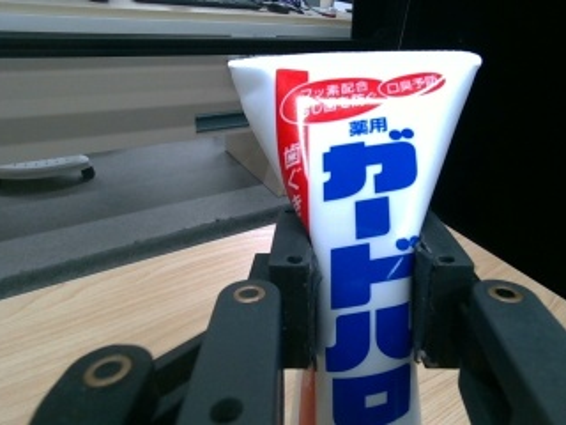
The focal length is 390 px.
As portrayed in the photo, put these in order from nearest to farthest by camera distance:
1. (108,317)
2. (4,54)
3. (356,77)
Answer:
(356,77), (108,317), (4,54)

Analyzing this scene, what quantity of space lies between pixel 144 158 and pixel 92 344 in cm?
172.2

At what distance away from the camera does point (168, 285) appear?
374mm

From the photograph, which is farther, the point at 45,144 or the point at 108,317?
the point at 45,144

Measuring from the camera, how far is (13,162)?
1151 millimetres

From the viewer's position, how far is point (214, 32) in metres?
1.209

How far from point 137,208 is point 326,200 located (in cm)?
156.6

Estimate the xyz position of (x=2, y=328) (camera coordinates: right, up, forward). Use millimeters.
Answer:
(-224, -93, 325)

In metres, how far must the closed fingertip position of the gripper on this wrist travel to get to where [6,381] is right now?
0.297

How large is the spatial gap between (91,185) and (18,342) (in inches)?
58.76

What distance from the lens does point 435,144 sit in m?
0.083

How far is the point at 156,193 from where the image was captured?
1.645 metres

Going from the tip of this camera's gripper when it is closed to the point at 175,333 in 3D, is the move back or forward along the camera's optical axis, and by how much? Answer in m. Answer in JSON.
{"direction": "forward", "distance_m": 0.214}

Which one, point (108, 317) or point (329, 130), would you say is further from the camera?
point (108, 317)

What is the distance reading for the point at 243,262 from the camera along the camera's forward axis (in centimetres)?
40.8

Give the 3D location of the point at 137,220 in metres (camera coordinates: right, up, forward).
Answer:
(-0.538, -0.030, 1.472)

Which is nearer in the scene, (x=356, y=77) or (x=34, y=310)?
(x=356, y=77)

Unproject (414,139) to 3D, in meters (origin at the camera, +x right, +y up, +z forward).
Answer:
(0.029, 0.016, 0.081)

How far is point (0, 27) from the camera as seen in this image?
0.948 m

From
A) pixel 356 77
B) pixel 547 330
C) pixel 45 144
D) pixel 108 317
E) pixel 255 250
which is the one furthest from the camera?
pixel 45 144

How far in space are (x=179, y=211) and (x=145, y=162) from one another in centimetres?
48.7

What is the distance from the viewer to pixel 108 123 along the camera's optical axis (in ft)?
3.978

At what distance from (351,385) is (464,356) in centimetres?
2.6

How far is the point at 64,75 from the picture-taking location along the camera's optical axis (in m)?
1.090

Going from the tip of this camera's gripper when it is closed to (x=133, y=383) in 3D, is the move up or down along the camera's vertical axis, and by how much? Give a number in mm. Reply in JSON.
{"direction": "down", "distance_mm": 17}

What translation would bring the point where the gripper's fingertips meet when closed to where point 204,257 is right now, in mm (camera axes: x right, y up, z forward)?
(-100, -40, 300)

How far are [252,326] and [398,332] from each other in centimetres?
4.0
